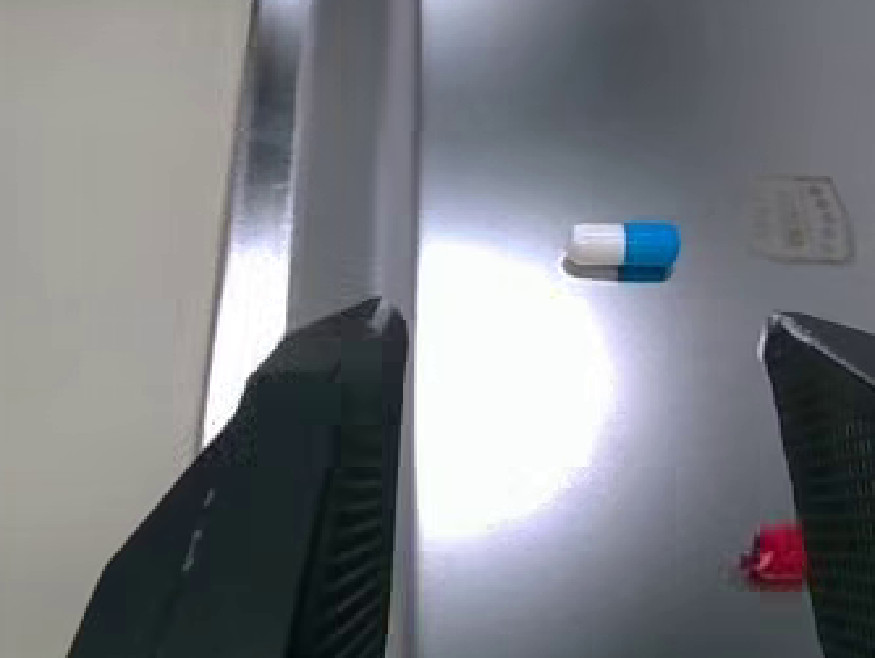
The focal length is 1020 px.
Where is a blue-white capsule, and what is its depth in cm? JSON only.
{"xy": [627, 245], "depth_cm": 18.0}
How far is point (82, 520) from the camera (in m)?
0.152
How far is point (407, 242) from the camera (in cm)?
17.9
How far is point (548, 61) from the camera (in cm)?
20.4
